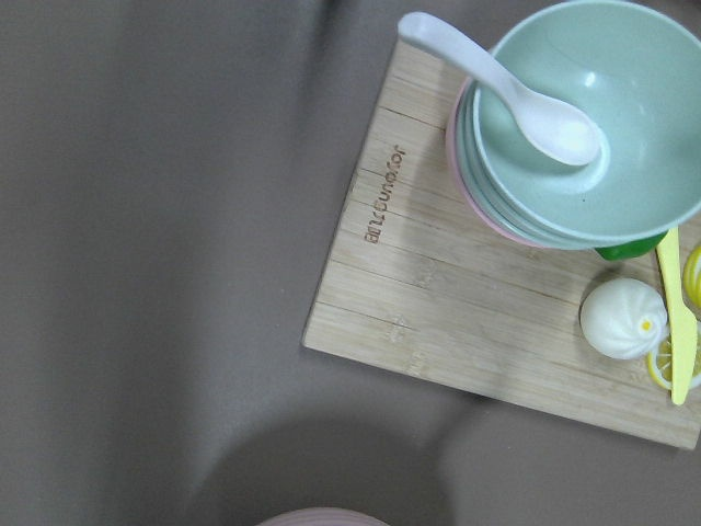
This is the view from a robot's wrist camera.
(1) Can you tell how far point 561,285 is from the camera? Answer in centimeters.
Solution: It's about 36.7cm away.
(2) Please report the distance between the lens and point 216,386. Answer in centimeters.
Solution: Its depth is about 35.3cm.
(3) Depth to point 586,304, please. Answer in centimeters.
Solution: Its depth is about 35.8cm.
